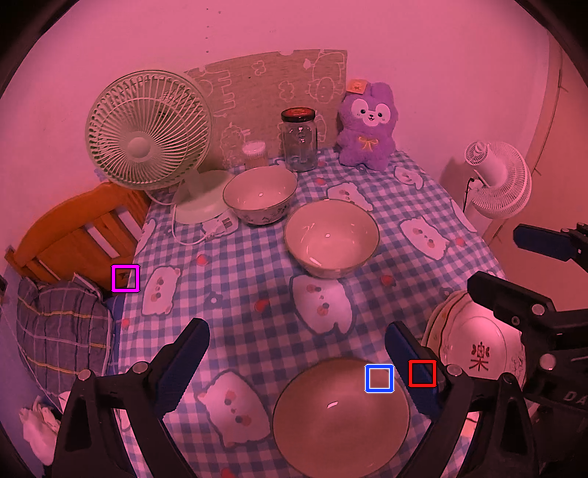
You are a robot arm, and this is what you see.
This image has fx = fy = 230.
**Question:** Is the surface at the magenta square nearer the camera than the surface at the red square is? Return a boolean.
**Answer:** False

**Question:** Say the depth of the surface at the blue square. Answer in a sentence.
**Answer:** The surface at the blue square is at a depth of 0.18 m.

